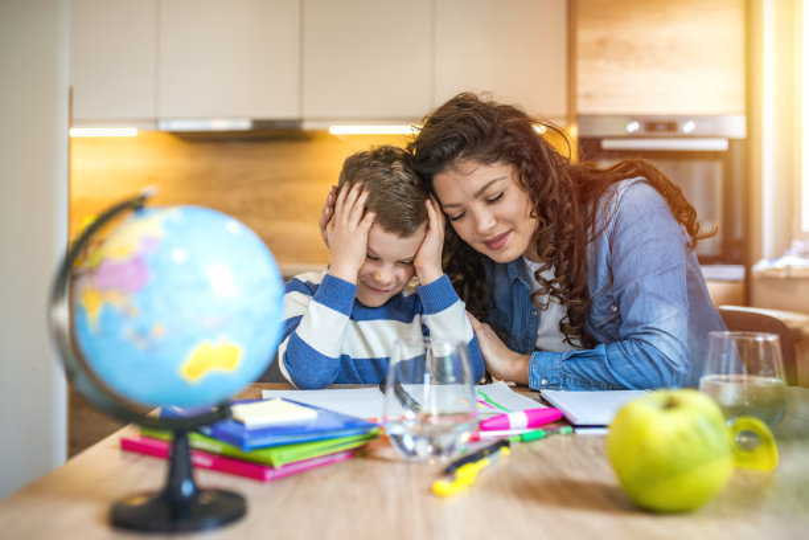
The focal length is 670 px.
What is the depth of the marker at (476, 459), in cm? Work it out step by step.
Edges: (443, 471), (510, 441)
Actual size parallel to the image plane ≈ 7.2 cm
Size in pixels = √((510 - 443)² + (471 - 441)²) = 73 px
Depth = focal length · actual size / size in pixels = 670 · 7.2 / 73 = 66.1 cm
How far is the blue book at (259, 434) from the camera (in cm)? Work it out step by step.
Edges: (160, 412), (375, 428)
Actual size parallel to the image plane ≈ 21.9 cm
Size in pixels = √((375 - 160)² + (428 - 412)²) = 216 px
Depth = focal length · actual size / size in pixels = 670 · 21.9 / 216 = 67.9 cm
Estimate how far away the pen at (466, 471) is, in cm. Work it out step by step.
Edges: (432, 492), (510, 452)
Actual size parallel to the image plane ≈ 8.1 cm
Size in pixels = √((510 - 432)² + (492 - 452)²) = 88 px
Depth = focal length · actual size / size in pixels = 670 · 8.1 / 88 = 61.7 cm
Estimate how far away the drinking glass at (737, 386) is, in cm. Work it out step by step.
Edges: (771, 333), (772, 429)
Actual size parallel to the image plane ≈ 10.3 cm
Size in pixels = √((772 - 771)² + (429 - 333)²) = 96 px
Depth = focal length · actual size / size in pixels = 670 · 10.3 / 96 = 71.9 cm
